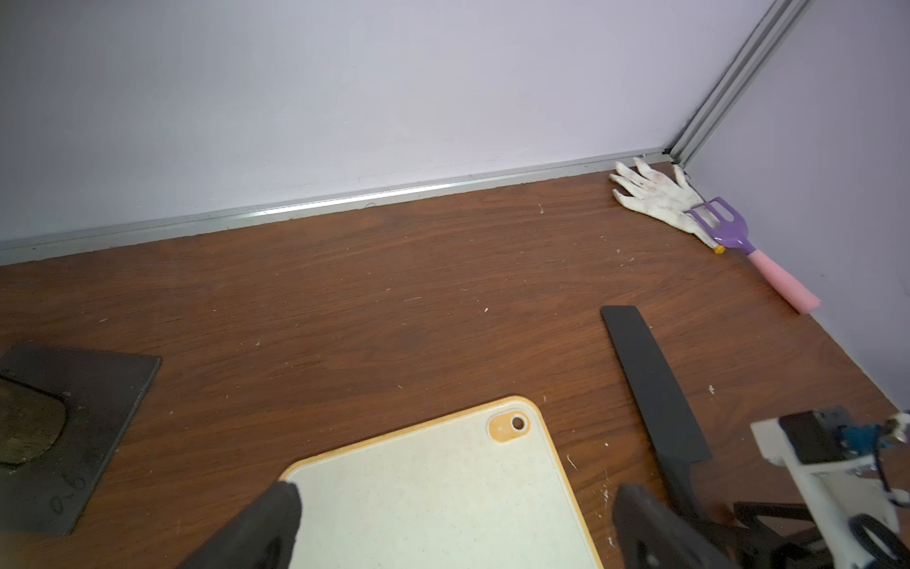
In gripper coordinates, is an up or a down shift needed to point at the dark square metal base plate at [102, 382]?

In the gripper's own frame, the vertical direction toward the dark square metal base plate at [102, 382] is down.

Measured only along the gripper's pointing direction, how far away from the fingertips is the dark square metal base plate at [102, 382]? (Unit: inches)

Along where the gripper points, the separation between its tips and the dark square metal base plate is 7.0 inches.

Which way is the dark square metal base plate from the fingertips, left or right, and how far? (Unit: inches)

I need to move sideways to line up with the dark square metal base plate, and the move is 13.4 inches left.

